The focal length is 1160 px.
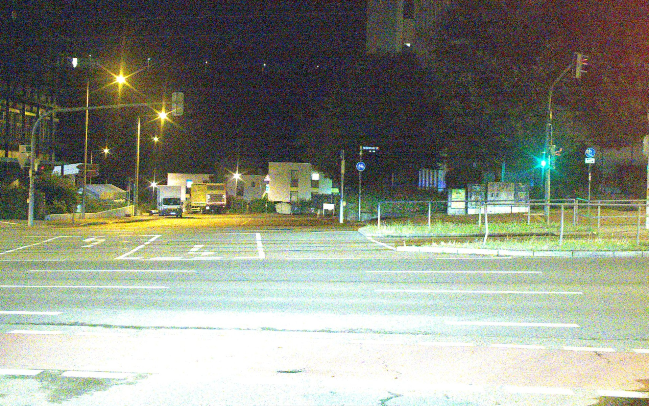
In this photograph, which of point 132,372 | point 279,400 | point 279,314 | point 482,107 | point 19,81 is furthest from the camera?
point 19,81

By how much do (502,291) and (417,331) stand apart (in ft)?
15.1

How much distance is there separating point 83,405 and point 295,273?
39.3ft

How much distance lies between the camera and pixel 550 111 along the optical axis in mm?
53792

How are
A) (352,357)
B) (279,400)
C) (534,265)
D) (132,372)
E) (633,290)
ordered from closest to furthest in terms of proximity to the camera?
(279,400) → (132,372) → (352,357) → (633,290) → (534,265)

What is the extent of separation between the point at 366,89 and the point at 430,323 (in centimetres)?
4626

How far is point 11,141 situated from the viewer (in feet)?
225

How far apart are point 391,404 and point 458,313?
609 centimetres

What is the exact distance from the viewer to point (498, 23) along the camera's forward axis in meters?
53.7

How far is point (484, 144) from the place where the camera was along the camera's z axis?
52.3m

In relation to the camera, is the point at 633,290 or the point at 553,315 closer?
the point at 553,315

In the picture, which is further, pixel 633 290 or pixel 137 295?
pixel 633 290

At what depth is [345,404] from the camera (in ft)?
27.4

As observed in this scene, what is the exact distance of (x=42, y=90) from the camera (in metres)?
75.3

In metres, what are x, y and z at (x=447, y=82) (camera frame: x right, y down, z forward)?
(6.41, -5.90, 59.28)

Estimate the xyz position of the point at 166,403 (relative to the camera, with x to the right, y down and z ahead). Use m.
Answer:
(-1.11, 1.45, 8.27)

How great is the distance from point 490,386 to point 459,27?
1803 inches

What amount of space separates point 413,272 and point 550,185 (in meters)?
36.6

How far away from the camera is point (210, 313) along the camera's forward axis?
14.0 metres

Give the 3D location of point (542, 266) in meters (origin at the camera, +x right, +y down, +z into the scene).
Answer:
(4.03, 1.22, 21.23)

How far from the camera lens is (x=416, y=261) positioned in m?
22.4

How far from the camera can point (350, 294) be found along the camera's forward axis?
16.5m

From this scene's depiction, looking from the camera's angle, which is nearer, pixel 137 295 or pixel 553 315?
pixel 553 315
